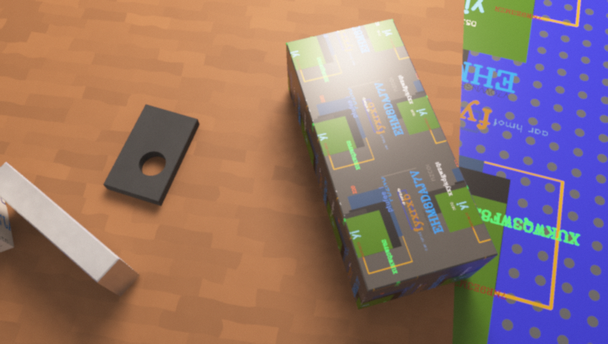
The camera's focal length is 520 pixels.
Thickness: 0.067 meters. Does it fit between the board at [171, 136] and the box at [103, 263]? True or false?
False.

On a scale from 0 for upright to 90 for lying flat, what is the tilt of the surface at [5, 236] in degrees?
0 deg.

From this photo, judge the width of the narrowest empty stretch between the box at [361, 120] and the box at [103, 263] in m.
0.152 meters.

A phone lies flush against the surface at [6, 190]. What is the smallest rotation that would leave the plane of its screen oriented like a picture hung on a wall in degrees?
90 deg.

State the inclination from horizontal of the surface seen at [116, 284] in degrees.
90 deg.

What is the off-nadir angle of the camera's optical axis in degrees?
25 deg.

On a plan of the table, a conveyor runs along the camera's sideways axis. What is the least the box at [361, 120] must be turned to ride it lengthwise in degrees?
74 deg.

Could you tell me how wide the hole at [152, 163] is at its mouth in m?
0.022 meters.

